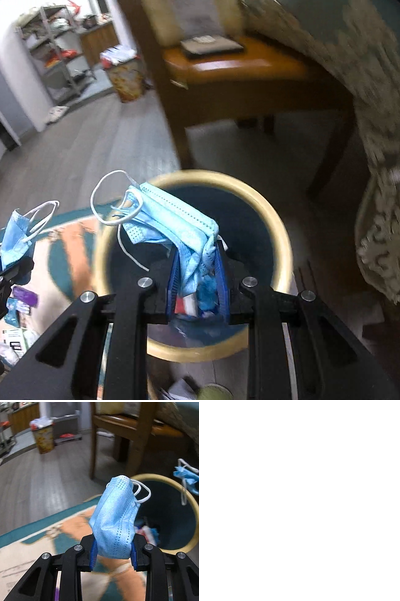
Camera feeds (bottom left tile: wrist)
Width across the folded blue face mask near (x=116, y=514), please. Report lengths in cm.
Looks like 4.3 cm.
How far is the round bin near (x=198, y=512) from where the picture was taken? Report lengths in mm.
The depth is 260 mm.
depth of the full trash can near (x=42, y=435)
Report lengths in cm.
Maybe 75.0 cm.
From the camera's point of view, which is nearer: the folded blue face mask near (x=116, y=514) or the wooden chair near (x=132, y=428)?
The closer one is the folded blue face mask.
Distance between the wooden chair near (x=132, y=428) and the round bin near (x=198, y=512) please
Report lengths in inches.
About 12.5 in apart.
